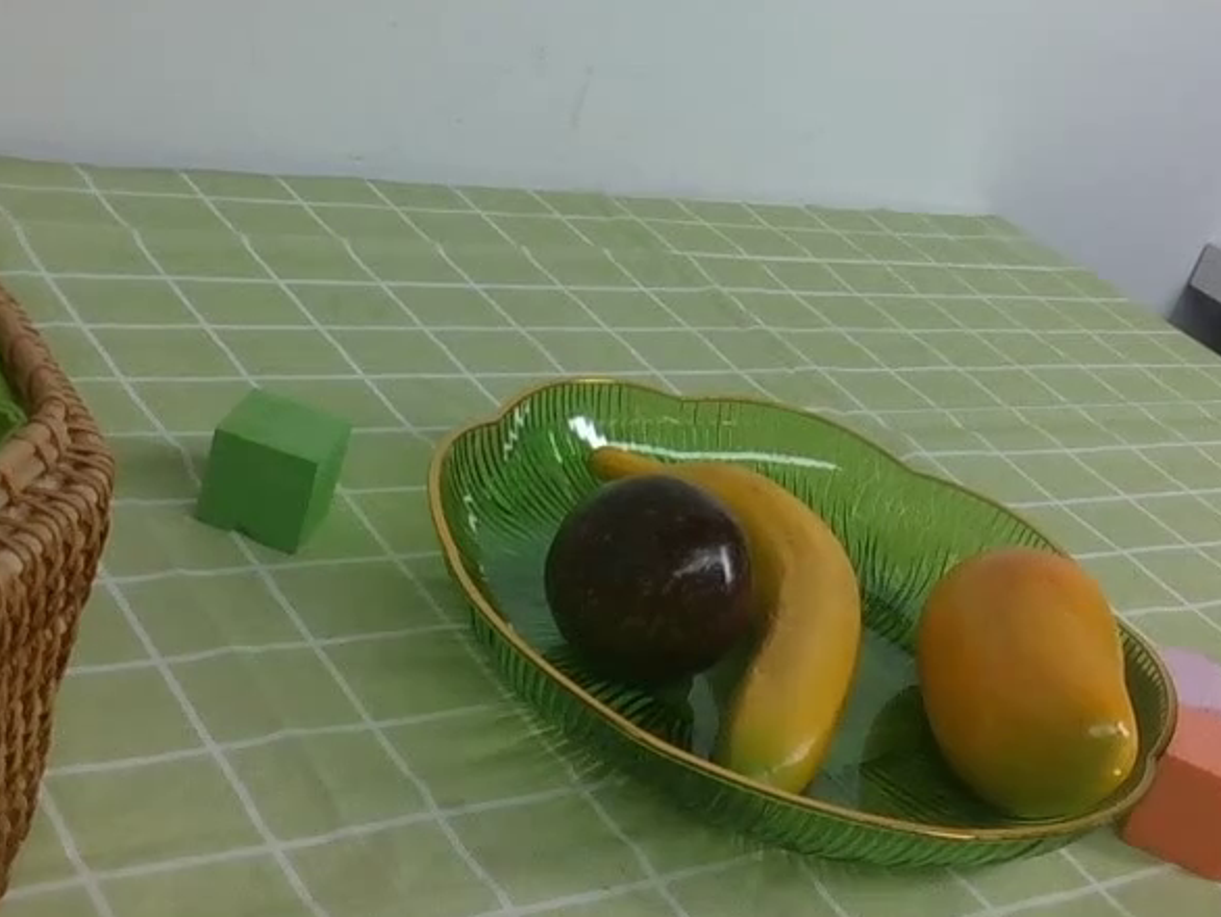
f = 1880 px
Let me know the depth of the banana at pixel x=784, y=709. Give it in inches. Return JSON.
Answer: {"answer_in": 20.8}
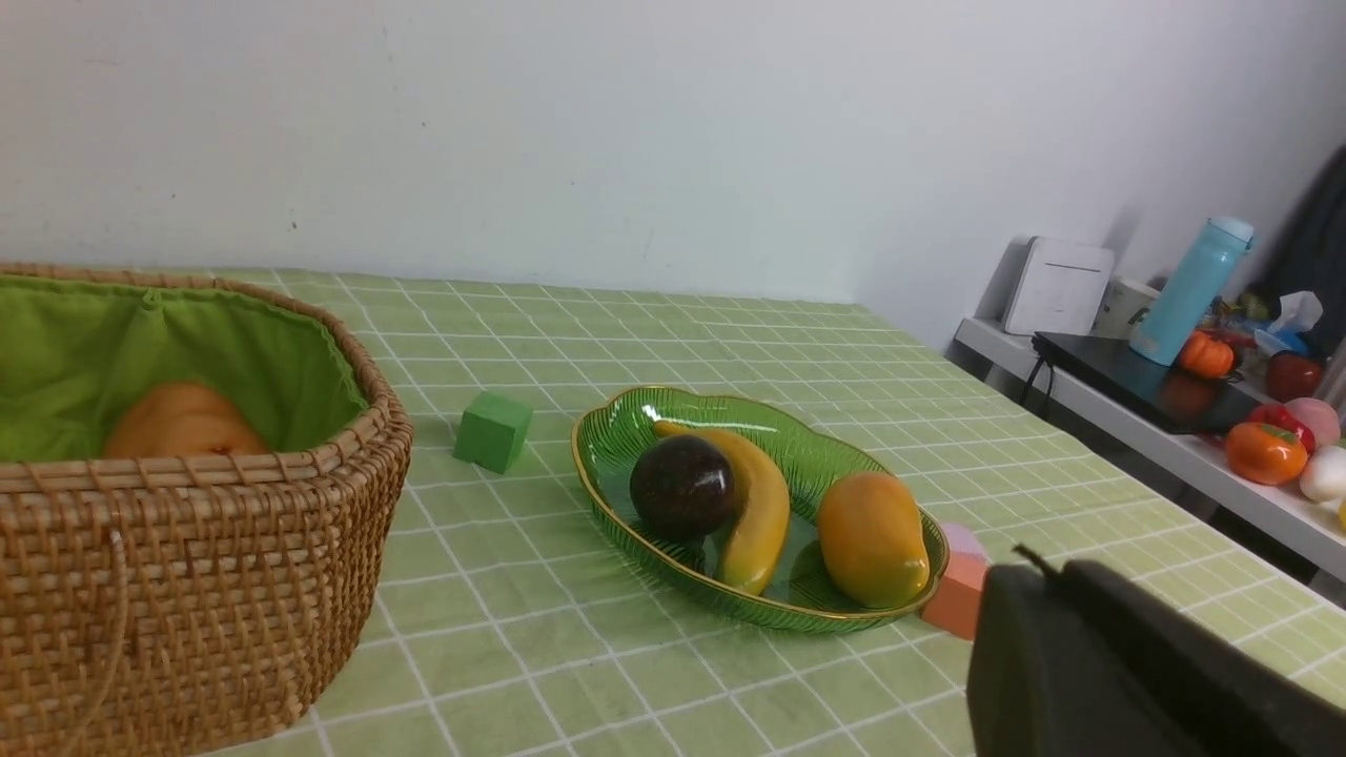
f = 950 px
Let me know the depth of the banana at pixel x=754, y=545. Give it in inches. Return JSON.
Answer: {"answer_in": 21.1}
